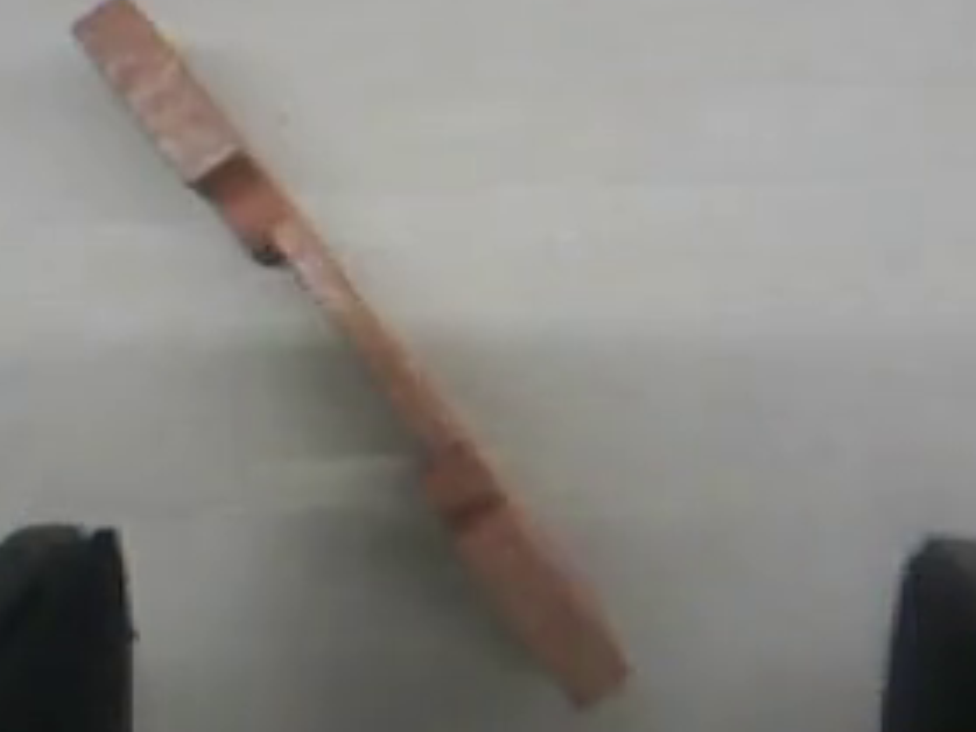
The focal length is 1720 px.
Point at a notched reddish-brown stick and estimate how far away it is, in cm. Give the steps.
Location: (550, 611)
Endpoints: (98, 6), (609, 690)
Span in pixels = √((609 - 98)² + (690 - 6)²) = 854 px
Physical span ≈ 7.3 cm
Depth = focal length · physical span / span in pixels = 1720 · 7.3 / 854 = 14.7 cm
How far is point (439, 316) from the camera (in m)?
0.172
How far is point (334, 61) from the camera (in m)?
0.175
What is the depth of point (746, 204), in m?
0.175
